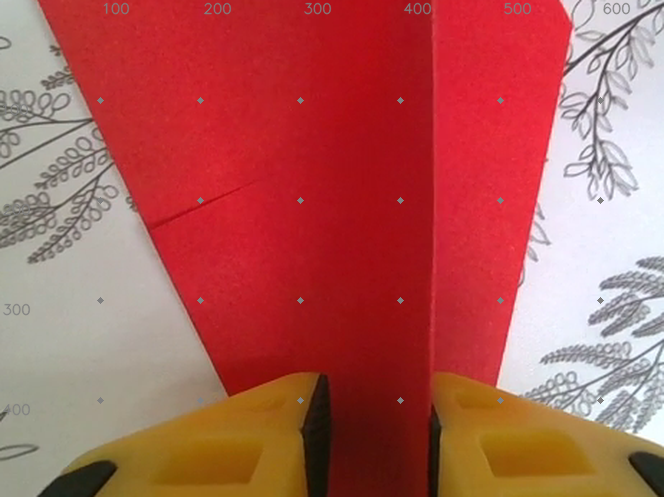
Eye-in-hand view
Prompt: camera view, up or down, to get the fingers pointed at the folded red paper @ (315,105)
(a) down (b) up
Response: b

